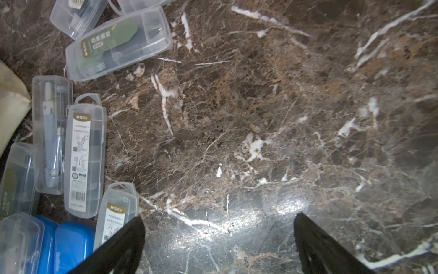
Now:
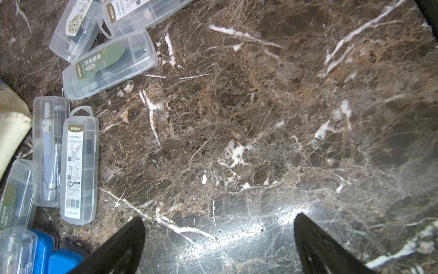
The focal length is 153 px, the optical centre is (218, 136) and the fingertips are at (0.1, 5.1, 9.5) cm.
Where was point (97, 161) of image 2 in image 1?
[104, 150]
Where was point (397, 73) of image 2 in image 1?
[432, 72]
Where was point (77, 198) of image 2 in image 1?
[83, 191]
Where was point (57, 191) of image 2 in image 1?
[60, 178]
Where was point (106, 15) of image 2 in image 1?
out of view
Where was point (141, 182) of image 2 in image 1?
[151, 173]
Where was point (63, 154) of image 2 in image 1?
[67, 143]
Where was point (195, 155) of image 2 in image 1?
[210, 147]
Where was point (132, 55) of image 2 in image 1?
[145, 34]
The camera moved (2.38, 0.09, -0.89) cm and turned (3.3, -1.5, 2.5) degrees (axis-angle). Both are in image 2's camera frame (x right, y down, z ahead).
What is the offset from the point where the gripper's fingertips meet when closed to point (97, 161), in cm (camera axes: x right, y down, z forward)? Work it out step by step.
In image 1: (104, 150)
Lens distortion: small
With the camera's turn undone = (104, 150) rotated by (-3.3, 1.5, -2.5) degrees = (110, 163)
Disparity in x = 110 - 97 = 13 px
Pixels from centre = 110 - 218 = -108 px
Depth = (focal length * move right - pixels from centre * move ahead) / disparity = (153 * 2.38 - (-108) * (-0.89)) / 13 = (364.14 - 96.12) / 13 = 268.02 / 13 = 20.6 cm
Right of the camera ~ -16.2 cm
Down from the camera ~ 3.2 cm
From the fingertips = (right, down, depth) - fingertips = (-16.2, 3.2, 20.6) - (0.1, 5.1, 9.5) = (-16.3, -1.9, 11.1) cm
If I closed now, would that point be between the fingertips? no
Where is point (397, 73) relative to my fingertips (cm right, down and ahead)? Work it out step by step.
In image 1: (432, 72)
Lens distortion: small
With the camera's turn undone = (432, 72) rotated by (-3.3, 1.5, -2.5) degrees = (436, 71)
Disparity in x = 436 - 397 = 39 px
Pixels from centre = 436 - 218 = 218 px
Depth = (focal length * move right - pixels from centre * move ahead) / disparity = (153 * 2.38 - 218 * (-0.89)) / 39 = (364.14 - (-194.02)) / 39 = 558.16 / 39 = 14.3 cm
Right of the camera ~ 16.8 cm
Down from the camera ~ -5.4 cm
From the fingertips = (right, down, depth) - fingertips = (16.8, -5.4, 14.3) - (0.1, 5.1, 9.5) = (16.7, -10.5, 4.8) cm
If I closed now, would that point be between the fingertips? no
